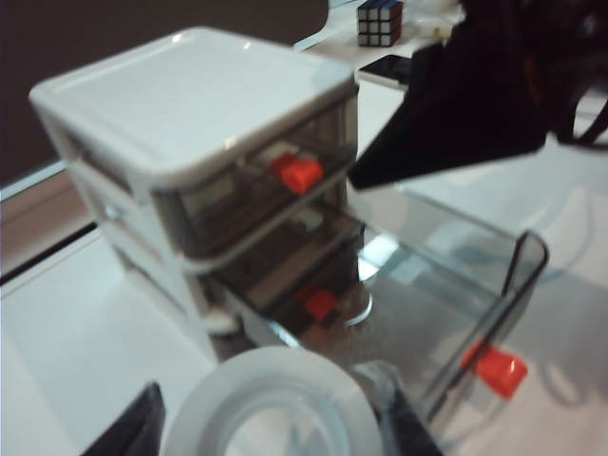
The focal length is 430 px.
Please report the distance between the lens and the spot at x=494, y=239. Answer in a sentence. The range from the camera to the spot at x=494, y=239 is 0.355 m.
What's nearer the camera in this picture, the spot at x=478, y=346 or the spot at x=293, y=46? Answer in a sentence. Of the spot at x=478, y=346 and the spot at x=293, y=46, the shallower in depth is the spot at x=478, y=346.
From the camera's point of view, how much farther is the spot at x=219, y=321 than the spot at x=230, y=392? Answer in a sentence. Measured from the camera, the spot at x=219, y=321 sits behind the spot at x=230, y=392 by 0.133 m.
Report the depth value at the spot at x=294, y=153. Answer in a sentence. In camera coordinates, the spot at x=294, y=153 has a depth of 0.230 m.
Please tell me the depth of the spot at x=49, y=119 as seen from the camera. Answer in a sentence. The camera sees the spot at x=49, y=119 at a depth of 0.254 m.
